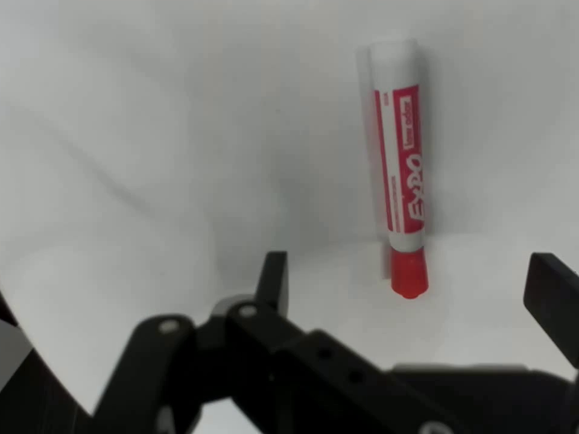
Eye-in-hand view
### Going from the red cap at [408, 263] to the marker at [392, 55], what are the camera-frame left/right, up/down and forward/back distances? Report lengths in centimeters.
Left by 1.2 centimetres, up by 9.2 centimetres, back by 2.9 centimetres.

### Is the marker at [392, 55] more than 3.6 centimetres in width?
No.

